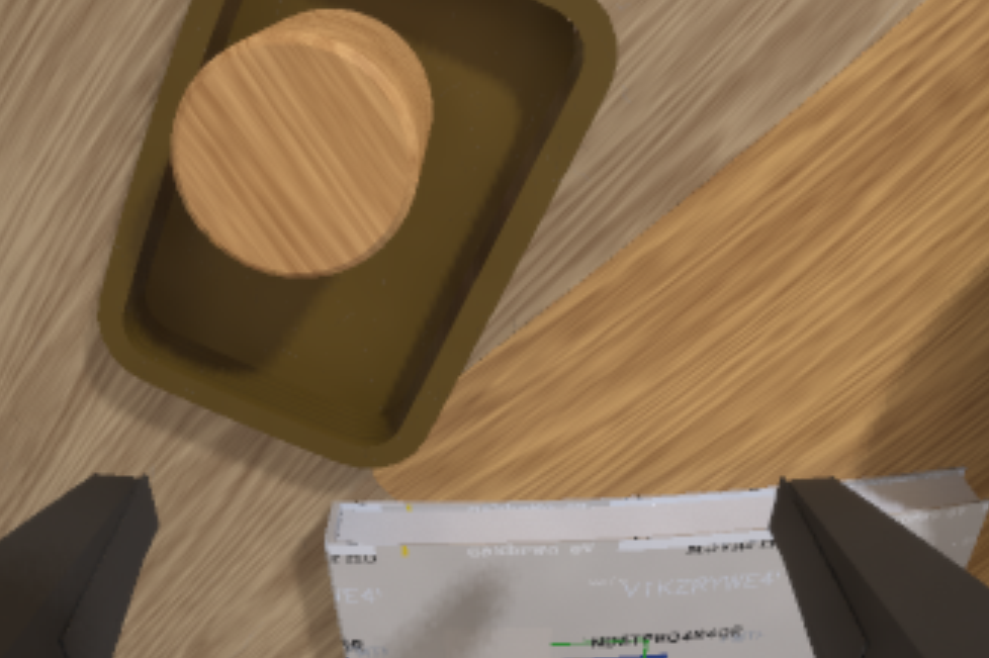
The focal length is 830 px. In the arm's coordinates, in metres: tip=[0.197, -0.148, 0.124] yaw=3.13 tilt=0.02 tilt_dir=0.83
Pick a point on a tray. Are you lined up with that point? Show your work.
Tray: at (486, 128)
Spot straight below the gripper: (468, 330)
Offset right in the picture ≈ 0.004 m
Offset up in the picture ≈ 0.037 m
Picture right, in the arm's axes = (cos(yaw), sin(yaw)) = (cos(3.13), sin(3.13)) = (-1.000, 0.012)
Picture up, in the arm's axes = (-sin(yaw), cos(yaw)) = (-0.012, -1.000)
Move = offset right × picture right + offset up × picture up = 0.004 × (-1.000, 0.012) + 0.037 × (-0.012, -1.000) = (-0.004, -0.037) m
Goal = tip + move = (0.197, -0.148) + (-0.004, -0.037) = (0.193, -0.185) m
Distance to move = √((-0.004)² + (-0.037)²) = 0.037 m
Lined up (within 0.02 m)? 0.037 ≥ 0.02, so no
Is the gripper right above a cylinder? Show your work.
Cylinder: at (304, 144)
Spot straight below the gripper: (468, 330)
Offset right in the picture ≈ -0.025 m
Offset up in the picture ≈ 0.044 m
Picture right, in the arm's axes = (cos(yaw), sin(yaw)) = (cos(3.13), sin(3.13)) = (-1.000, 0.012)
Picture up, in the arm's axes = (-sin(yaw), cos(yaw)) = (-0.012, -1.000)
Move = offset right × picture right + offset up × picture up = -0.025 × (-1.000, 0.012) + 0.044 × (-0.012, -1.000) = (0.024, -0.044) m
Goal = tip + move = (0.197, -0.148) + (0.024, -0.044) = (0.221, -0.192) m
Distance to move = √(0.024² + (-0.044)²) = 0.050 m
Lined up (within 0.02 m)? 0.050 ≥ 0.02, so no
